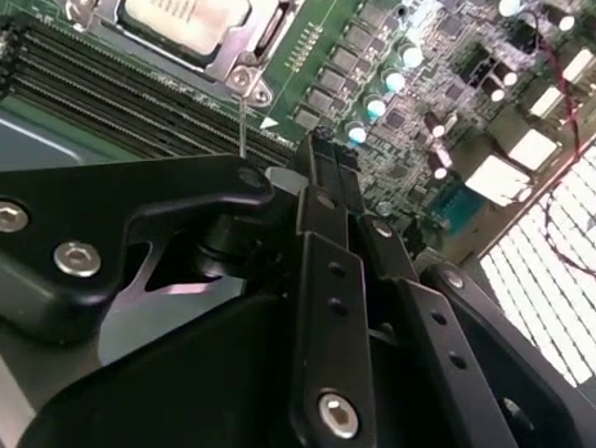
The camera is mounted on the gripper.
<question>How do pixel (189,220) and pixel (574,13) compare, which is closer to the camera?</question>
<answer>Pixel (189,220)</answer>
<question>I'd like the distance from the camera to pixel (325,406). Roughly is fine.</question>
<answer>About 6 centimetres</answer>
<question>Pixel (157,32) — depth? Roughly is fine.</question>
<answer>About 20 centimetres</answer>
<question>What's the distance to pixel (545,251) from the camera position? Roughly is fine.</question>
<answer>About 20 centimetres</answer>
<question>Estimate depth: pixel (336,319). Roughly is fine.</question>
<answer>About 8 centimetres</answer>
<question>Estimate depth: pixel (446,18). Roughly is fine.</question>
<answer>About 21 centimetres</answer>
